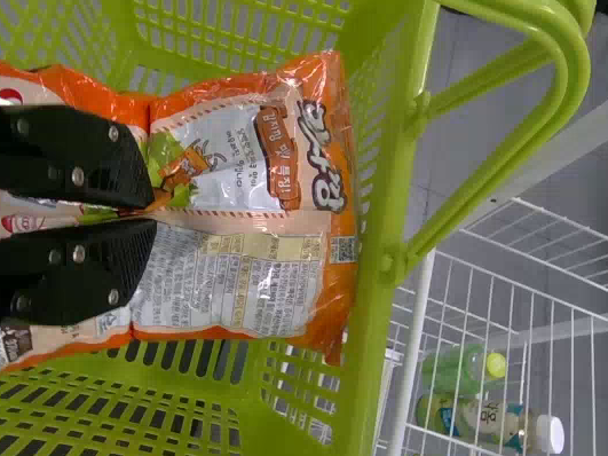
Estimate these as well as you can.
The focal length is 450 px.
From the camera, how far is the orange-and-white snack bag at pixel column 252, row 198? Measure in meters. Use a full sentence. In camera coordinates, the orange-and-white snack bag at pixel column 252, row 198 has a depth of 0.186 m.
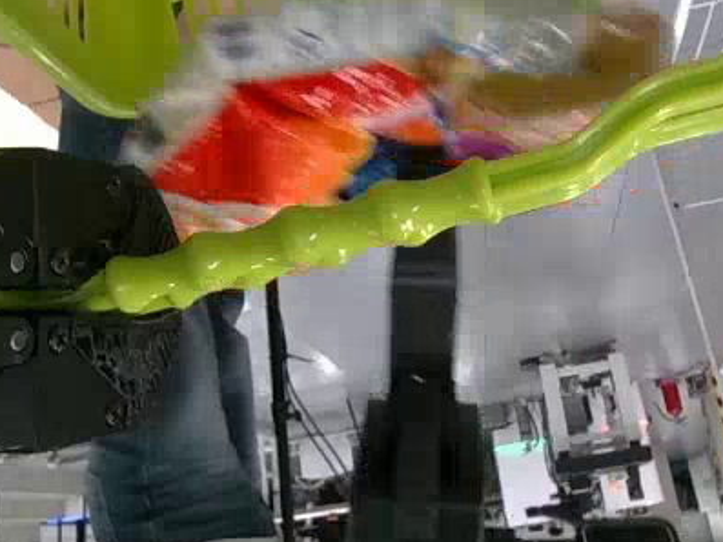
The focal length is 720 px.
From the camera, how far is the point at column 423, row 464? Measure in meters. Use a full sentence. In camera coordinates, the point at column 423, row 464 has a depth of 0.275 m.
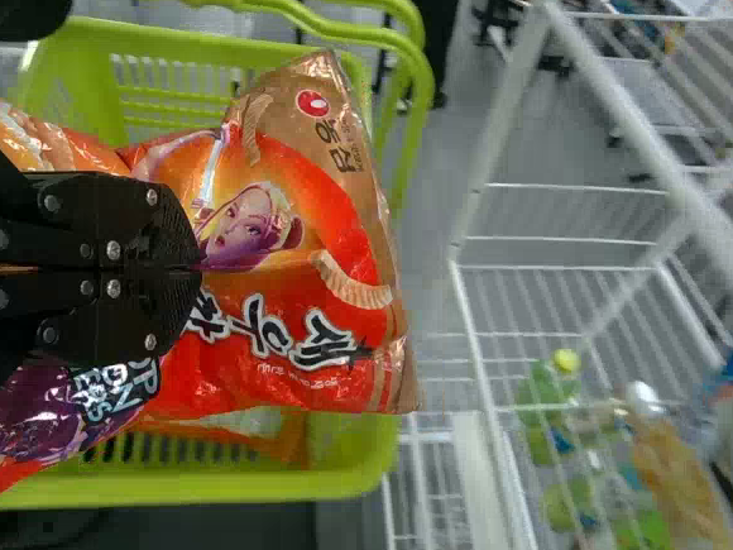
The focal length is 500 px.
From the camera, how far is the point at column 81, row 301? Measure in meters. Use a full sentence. In camera coordinates, the point at column 81, row 301 has a depth of 0.120 m.
